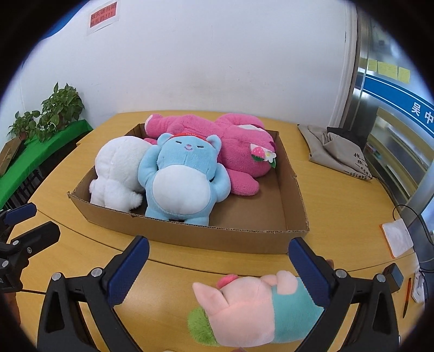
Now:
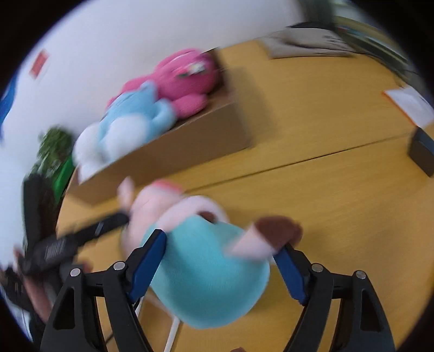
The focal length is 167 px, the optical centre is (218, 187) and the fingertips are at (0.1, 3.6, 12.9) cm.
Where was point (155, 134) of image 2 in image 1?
[213, 202]
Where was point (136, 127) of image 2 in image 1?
[204, 189]
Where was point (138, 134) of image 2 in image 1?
[204, 198]
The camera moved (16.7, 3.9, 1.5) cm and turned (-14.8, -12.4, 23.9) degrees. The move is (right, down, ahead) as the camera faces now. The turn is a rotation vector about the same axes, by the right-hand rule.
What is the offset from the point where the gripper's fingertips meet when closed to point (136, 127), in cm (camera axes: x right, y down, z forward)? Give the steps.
In image 1: (204, 189)
Lens distortion: too large to triangulate
Depth by eye ≈ 25.9 cm
Right of the camera ≈ -14.6 cm
Down from the camera ≈ -10.6 cm
Offset = (right, down, depth) − fingertips = (-14.6, -10.6, 25.9) − (0.1, 3.6, 12.9) = (-14.7, -14.2, 13.0) cm
Between the fingers? no
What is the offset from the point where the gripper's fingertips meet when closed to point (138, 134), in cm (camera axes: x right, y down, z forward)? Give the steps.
In image 1: (204, 198)
Lens distortion: too large to triangulate
Depth by eye ≈ 26.0 cm
Right of the camera ≈ -14.0 cm
Down from the camera ≈ -9.4 cm
Offset = (right, down, depth) − fingertips = (-14.0, -9.4, 26.0) − (0.1, 3.6, 12.9) = (-14.1, -13.0, 13.1) cm
Between the fingers? no
